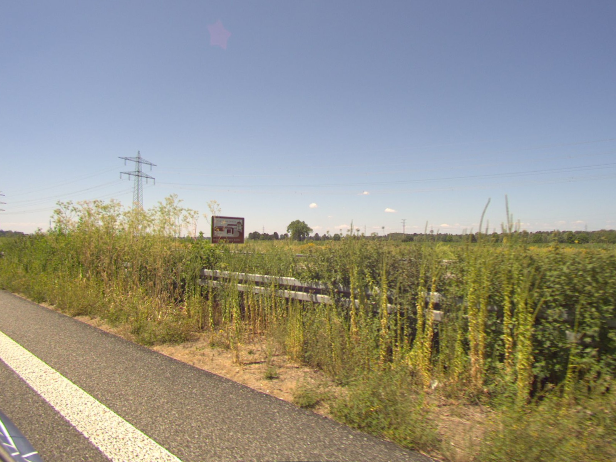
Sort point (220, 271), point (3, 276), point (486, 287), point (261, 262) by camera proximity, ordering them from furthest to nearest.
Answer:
point (3, 276) > point (220, 271) > point (261, 262) > point (486, 287)

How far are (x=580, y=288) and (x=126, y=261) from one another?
762 centimetres

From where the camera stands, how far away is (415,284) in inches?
169

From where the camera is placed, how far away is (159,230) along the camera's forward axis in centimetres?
712

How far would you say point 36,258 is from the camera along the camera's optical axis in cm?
1166

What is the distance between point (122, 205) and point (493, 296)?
7080 mm

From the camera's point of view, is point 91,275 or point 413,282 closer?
point 413,282

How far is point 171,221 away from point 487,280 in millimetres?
5507

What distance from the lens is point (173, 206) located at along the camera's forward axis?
22.7 feet

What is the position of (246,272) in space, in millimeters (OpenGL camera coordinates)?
(-1095, -725, -6861)

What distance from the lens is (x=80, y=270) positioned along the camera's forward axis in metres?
9.06

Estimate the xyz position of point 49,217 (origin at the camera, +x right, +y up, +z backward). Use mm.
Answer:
(-6416, 323, -9456)

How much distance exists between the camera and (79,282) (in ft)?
28.8

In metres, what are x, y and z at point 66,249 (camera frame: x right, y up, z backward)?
(-6.18, -0.46, -9.74)

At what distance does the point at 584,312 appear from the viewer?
327 centimetres

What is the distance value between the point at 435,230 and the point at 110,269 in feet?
22.2

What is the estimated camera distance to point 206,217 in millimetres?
7475

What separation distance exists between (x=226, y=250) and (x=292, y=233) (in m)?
1.59

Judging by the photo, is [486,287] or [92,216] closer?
[486,287]

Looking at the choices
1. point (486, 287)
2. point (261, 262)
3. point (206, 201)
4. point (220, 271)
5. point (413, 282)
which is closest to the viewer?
point (486, 287)

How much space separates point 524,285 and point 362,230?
198 cm

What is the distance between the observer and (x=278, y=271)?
20.2 ft

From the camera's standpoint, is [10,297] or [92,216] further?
[10,297]
